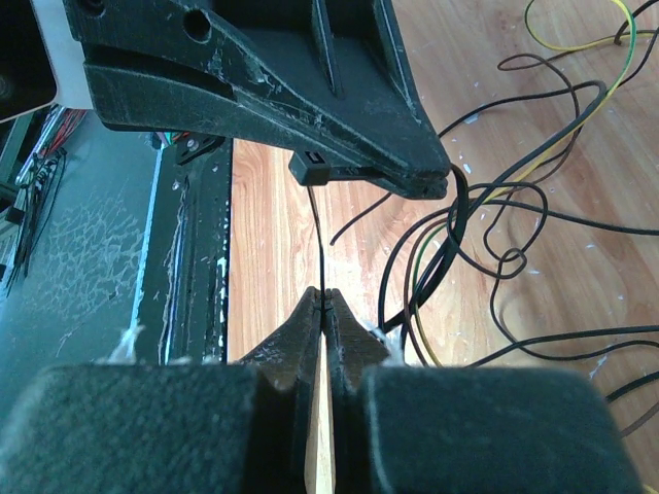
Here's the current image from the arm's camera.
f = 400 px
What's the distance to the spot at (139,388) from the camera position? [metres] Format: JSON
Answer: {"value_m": 0.033}
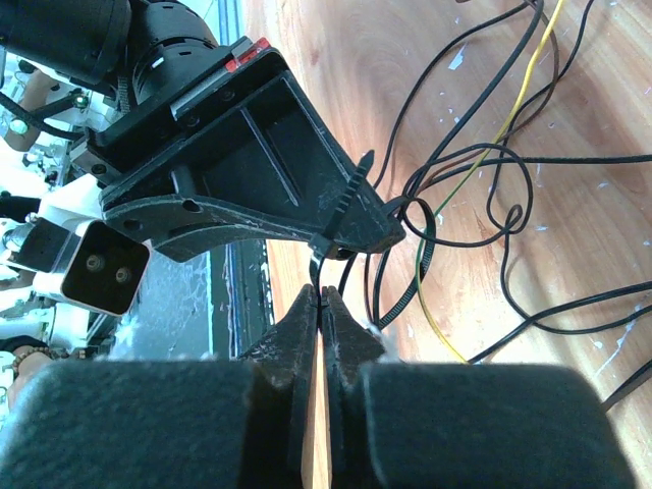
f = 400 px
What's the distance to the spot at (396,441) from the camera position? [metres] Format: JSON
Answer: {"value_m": 0.030}
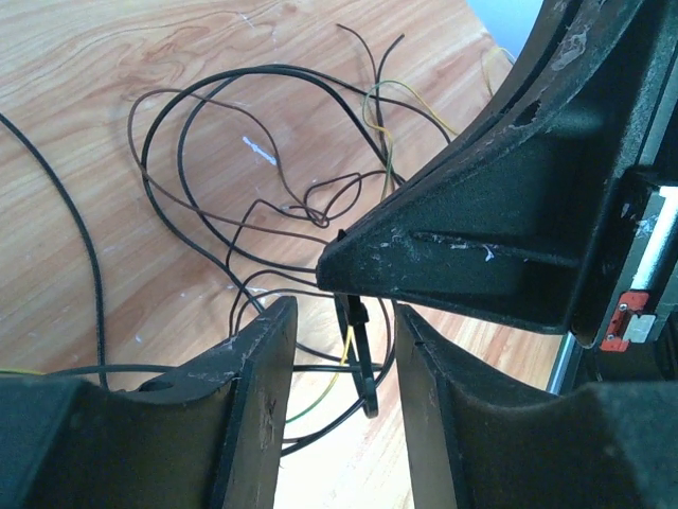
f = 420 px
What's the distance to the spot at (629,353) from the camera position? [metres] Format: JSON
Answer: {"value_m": 0.338}
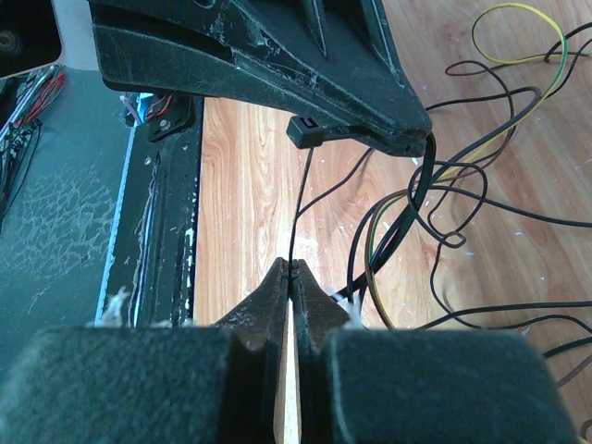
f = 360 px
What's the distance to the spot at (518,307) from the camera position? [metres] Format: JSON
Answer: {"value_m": 0.202}
